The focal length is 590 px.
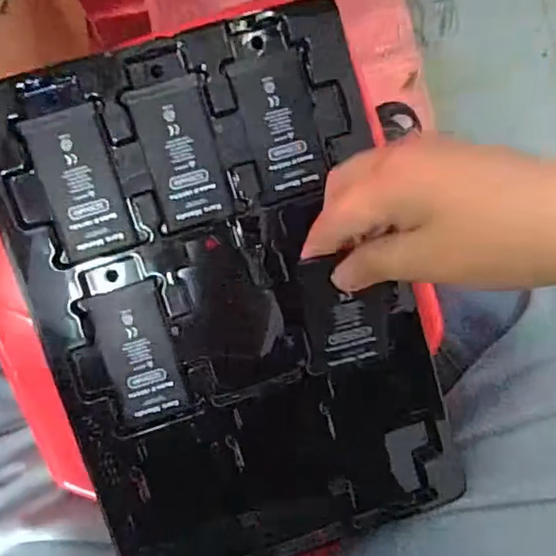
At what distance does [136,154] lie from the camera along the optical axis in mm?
352

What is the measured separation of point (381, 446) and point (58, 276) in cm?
22.9

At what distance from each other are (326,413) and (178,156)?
184mm

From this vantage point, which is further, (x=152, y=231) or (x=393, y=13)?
(x=393, y=13)

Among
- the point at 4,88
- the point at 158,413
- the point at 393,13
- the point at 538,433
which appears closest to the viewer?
the point at 4,88

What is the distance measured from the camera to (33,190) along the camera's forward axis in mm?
344

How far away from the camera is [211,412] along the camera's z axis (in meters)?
0.374

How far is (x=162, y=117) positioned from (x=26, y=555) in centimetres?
35.1

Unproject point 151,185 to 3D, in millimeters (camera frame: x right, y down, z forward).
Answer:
(-75, -55, 355)

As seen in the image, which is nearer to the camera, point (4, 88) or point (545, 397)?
point (4, 88)

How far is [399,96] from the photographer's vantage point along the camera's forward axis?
0.907 meters

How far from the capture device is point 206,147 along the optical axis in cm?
35.6

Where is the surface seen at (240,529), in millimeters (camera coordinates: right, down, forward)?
(-24, 162, 383)

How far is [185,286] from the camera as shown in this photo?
0.365m

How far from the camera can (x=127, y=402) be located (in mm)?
365

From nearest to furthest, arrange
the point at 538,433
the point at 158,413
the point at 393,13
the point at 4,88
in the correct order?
the point at 4,88 → the point at 158,413 → the point at 538,433 → the point at 393,13

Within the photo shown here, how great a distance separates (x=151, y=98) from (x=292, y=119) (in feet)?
0.277

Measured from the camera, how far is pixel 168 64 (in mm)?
347

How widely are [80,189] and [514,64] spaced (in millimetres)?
816

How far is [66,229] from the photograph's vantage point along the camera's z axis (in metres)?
0.347

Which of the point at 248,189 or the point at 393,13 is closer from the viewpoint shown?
the point at 248,189

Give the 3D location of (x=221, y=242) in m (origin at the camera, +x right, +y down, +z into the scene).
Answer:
(-0.034, -0.022, 0.365)

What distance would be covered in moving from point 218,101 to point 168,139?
0.038 metres
